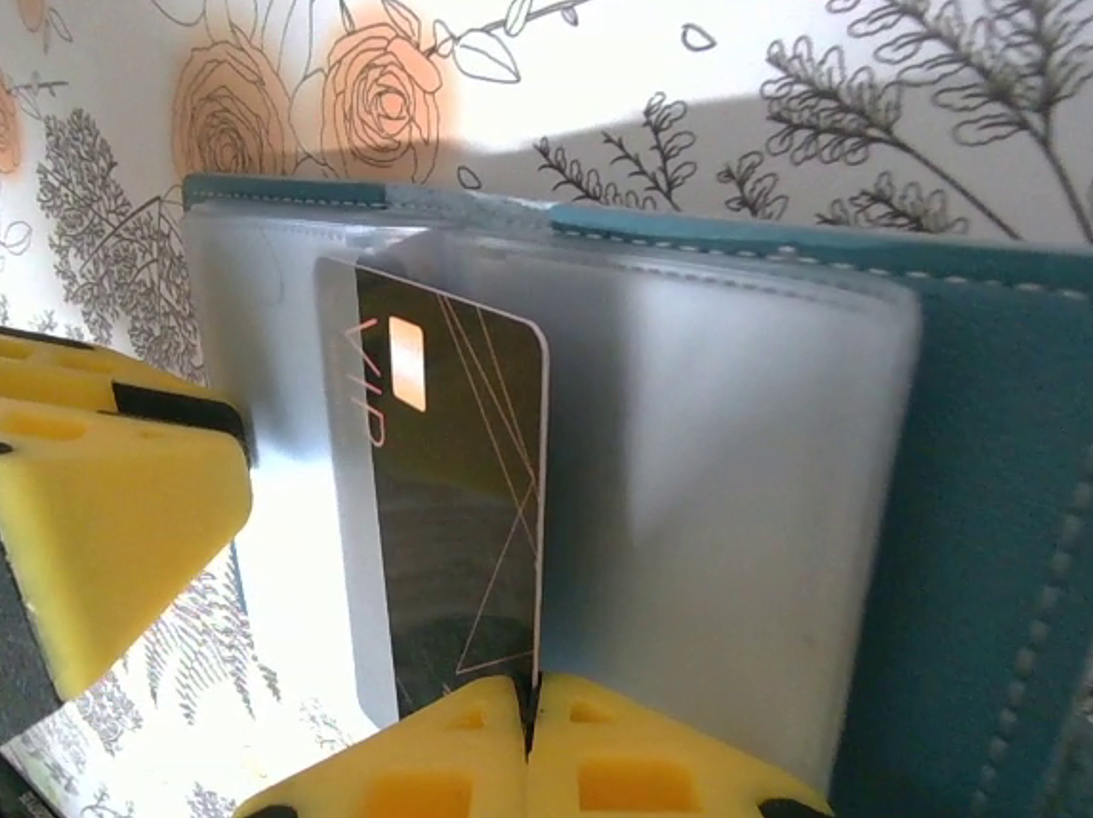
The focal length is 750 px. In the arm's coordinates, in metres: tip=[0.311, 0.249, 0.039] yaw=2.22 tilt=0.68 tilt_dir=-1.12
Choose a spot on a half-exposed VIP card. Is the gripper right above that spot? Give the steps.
Half-exposed VIP card: pixel (445, 380)
Going straight down, the gripper lands at: (633, 622)
Error right in the picture ≈ -0.011 m
Error up in the picture ≈ 0.042 m
Picture right, in the arm's axes = (cos(yaw), sin(yaw)) = (cos(2.22), sin(2.22)) = (-0.605, 0.797)
Picture up, in the arm's axes = (-sin(yaw), cos(yaw)) = (-0.797, -0.605)
Move = error right · picture right + error up · picture up = -0.011 · (-0.605, 0.797) + 0.042 · (-0.797, -0.605) = (-0.027, -0.034) m
Goal = tip + move = (0.311, 0.249) + (-0.027, -0.034) = (0.284, 0.215) m
Length of the move = √((-0.027)² + (-0.034)²) = 0.043 m
Lined up (within 0.02 m)? 0.043 ≥ 0.02, so no
